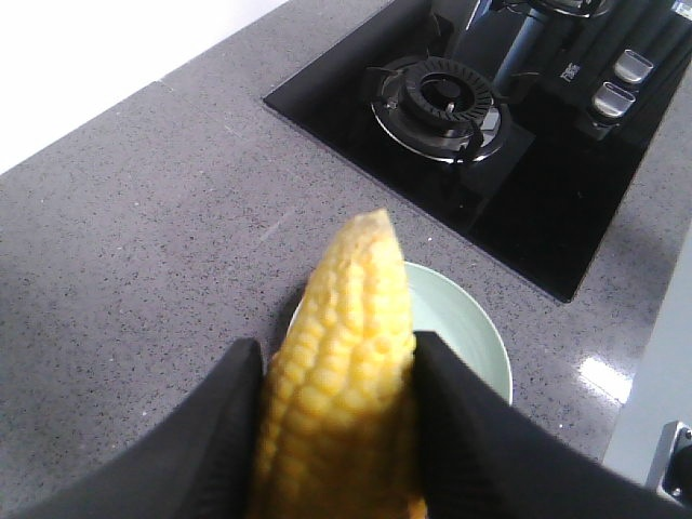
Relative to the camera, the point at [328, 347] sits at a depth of 0.102 m.
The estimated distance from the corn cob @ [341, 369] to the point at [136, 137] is 0.536 m.
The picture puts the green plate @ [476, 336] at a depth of 0.494 m.
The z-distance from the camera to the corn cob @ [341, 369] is 0.100 m.
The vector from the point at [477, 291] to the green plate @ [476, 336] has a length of 0.062 m.
